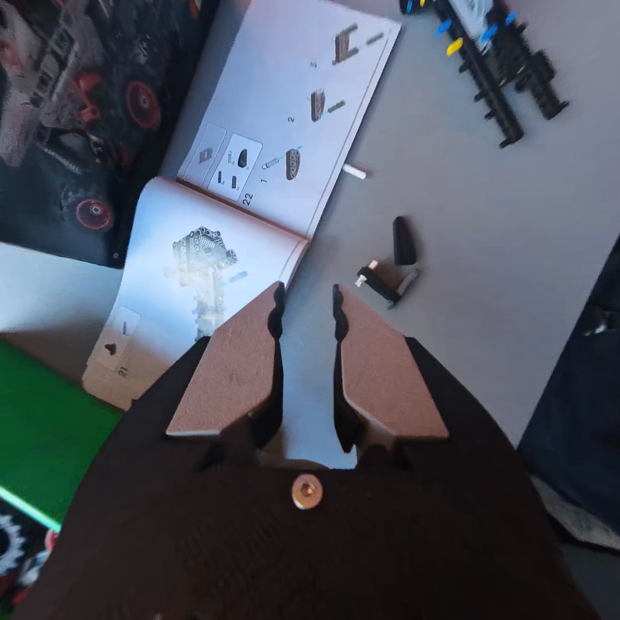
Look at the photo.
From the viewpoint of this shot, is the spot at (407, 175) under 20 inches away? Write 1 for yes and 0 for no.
1
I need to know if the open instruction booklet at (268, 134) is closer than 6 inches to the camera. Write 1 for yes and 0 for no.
0
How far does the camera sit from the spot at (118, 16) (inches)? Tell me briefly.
The camera is 5.9 inches from the spot at (118, 16).
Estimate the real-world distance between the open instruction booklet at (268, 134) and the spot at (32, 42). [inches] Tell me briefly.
Looks like 5.4 inches.
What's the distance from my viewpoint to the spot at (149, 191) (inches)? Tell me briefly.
Somewhere near 7.6 inches.
